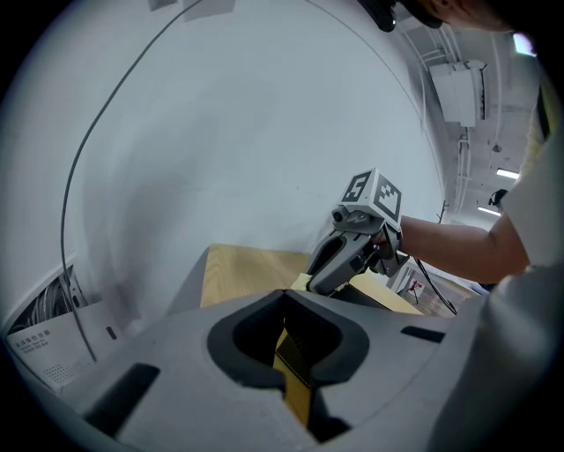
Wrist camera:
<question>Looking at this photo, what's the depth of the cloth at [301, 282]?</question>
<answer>roughly 165 mm</answer>
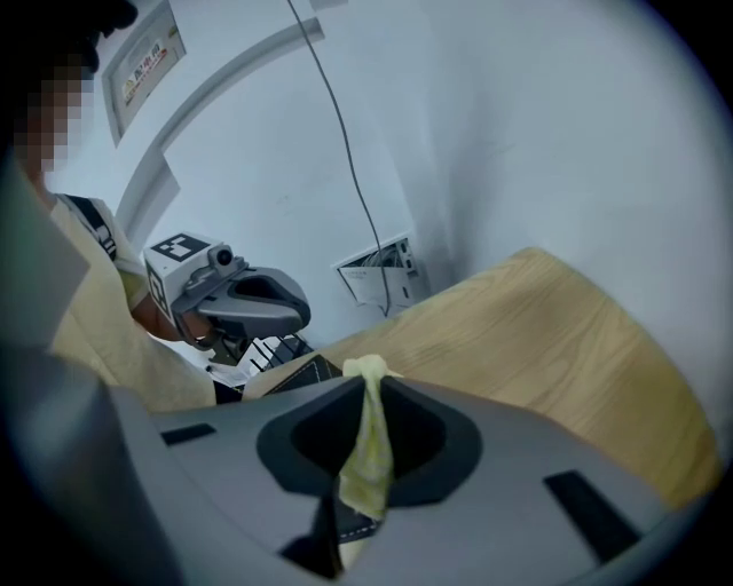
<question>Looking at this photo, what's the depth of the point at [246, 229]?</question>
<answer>roughly 514 mm</answer>
